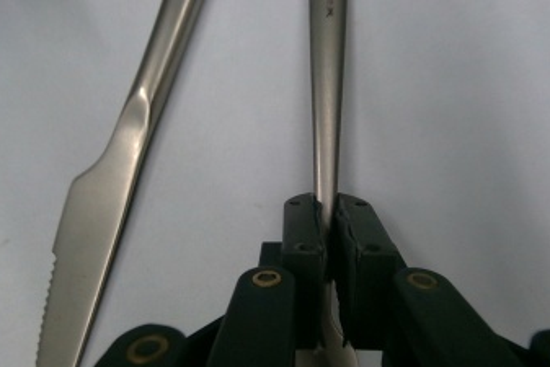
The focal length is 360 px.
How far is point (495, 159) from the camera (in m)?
0.115
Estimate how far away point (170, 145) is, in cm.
11.9
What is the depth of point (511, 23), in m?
0.117
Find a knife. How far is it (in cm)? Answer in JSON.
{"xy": [100, 193], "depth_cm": 11.8}
